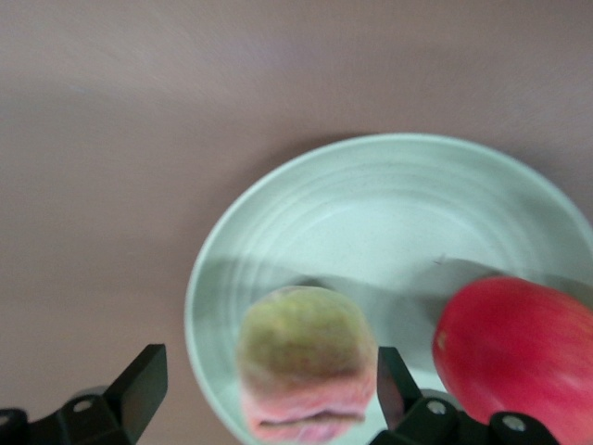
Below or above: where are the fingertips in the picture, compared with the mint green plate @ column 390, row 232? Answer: The fingertips appear below the mint green plate @ column 390, row 232 in the picture.
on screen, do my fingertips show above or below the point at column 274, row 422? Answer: The fingertips appear above the point at column 274, row 422 in the picture.
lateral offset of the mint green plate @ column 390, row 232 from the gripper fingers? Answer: Should be 6 cm to the right.
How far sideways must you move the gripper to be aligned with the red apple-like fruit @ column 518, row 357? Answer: Best guess: 11 cm to the right.
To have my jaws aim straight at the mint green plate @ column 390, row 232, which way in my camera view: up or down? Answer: Shift up, then it points at the mint green plate @ column 390, row 232.
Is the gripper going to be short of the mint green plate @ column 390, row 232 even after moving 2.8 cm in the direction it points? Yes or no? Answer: yes
